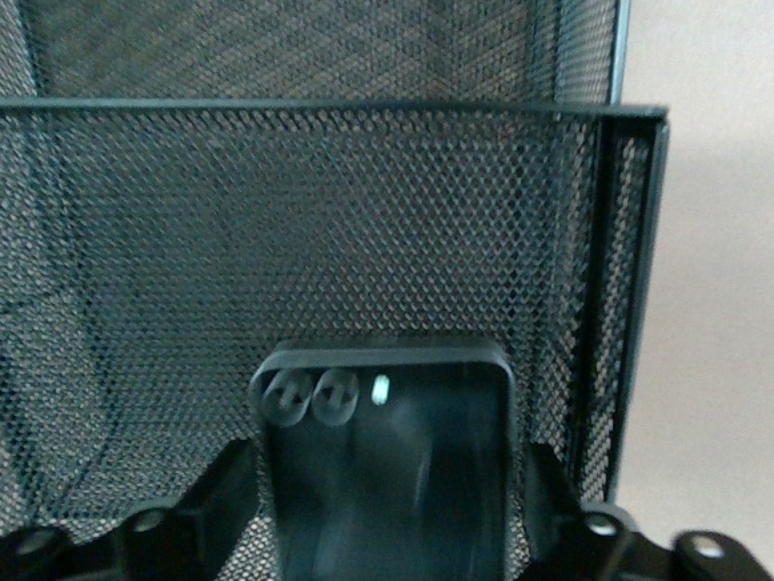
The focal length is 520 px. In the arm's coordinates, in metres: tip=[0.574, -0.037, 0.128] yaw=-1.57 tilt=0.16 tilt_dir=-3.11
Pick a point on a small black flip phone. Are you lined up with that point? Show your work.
Small black flip phone: pixel (388, 472)
Where the gripper would land: (395, 460)
Offset right in the image ≈ -0.001 m
Offset up in the image ≈ 0.011 m, after correcting for the viewing angle (in raw pixels, the point is below the landing spot)
Image right, in the arm's axes = (cos(yaw), sin(yaw)) = (cos(-1.57), sin(-1.57)) = (0.001, -1.000)
Image up, in the arm's axes = (-sin(yaw), cos(yaw)) = (1.000, 0.001)
Move = offset right × image right + offset up × image up = -0.001 × (0.001, -1.000) + 0.011 × (1.000, 0.001) = (0.011, 0.001) m
Target = tip + move = (0.574, -0.037) + (0.011, 0.001) = (0.585, -0.036) m
Length of the move = √(0.011² + 0.001²) = 0.011 m
Lined up (within 0.02 m)? 0.011 < 0.02, so yes
